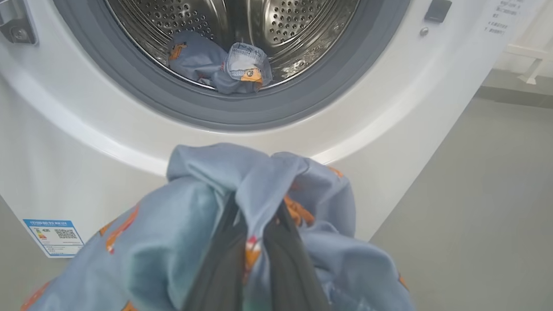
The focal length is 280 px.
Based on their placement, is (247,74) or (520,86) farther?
(520,86)

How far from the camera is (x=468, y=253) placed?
2.015 feet

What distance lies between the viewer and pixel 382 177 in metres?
0.418

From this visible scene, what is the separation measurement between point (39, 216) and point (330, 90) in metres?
0.422

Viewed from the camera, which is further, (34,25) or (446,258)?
(446,258)

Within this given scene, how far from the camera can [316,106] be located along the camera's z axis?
1.087ft

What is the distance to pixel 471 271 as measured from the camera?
1.905ft

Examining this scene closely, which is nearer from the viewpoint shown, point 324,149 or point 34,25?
point 34,25

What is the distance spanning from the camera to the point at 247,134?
345 mm

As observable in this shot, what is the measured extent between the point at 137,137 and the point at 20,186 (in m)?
0.163

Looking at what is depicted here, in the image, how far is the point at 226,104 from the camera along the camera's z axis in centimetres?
33.0

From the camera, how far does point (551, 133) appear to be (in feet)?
3.697

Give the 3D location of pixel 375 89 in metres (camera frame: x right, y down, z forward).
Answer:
(0.117, -0.078, 0.326)

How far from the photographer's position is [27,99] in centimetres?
24.4

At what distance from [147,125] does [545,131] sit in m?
1.496

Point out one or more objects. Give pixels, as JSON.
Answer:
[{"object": "clothes", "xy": [173, 235]}]

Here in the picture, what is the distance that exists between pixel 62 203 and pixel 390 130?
43.7cm

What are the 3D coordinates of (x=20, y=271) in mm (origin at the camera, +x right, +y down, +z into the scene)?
(-419, 192, 425)
